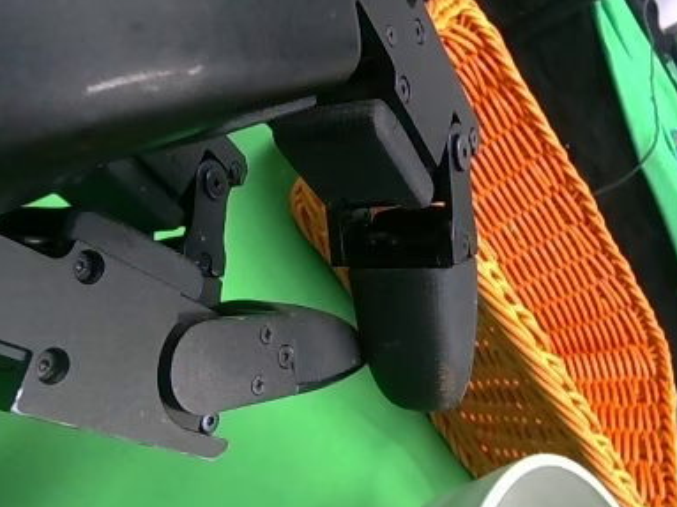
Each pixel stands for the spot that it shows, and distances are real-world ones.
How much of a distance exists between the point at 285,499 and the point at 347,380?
0.237 feet

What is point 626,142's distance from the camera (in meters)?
0.871

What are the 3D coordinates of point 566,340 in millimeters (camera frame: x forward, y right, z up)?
(464, 155, -59)

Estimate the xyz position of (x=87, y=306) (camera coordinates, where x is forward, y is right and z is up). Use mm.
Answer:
(89, -31, -7)

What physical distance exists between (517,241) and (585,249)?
1.80 inches

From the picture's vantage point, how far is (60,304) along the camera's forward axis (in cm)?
8.5

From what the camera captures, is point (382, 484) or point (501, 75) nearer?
point (382, 484)

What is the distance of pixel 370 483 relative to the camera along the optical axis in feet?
1.013

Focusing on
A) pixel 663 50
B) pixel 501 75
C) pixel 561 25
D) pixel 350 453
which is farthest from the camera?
pixel 663 50

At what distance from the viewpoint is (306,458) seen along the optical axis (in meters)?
0.285

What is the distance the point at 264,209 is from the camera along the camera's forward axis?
1.071 ft

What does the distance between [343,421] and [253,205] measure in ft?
0.348

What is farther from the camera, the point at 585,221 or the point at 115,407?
the point at 585,221

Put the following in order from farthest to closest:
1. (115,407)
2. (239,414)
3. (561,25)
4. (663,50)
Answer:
(663,50), (561,25), (239,414), (115,407)

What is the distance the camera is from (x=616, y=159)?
0.885 meters

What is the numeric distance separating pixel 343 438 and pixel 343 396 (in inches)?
0.79

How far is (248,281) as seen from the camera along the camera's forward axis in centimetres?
29.8

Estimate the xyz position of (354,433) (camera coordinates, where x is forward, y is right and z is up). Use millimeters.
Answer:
(314, 7, -82)

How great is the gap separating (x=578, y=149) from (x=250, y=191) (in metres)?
0.681

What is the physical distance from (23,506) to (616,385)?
1.224 feet

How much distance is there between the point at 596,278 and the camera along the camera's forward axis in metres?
0.454

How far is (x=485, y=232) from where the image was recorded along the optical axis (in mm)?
454

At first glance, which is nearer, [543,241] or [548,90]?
[543,241]
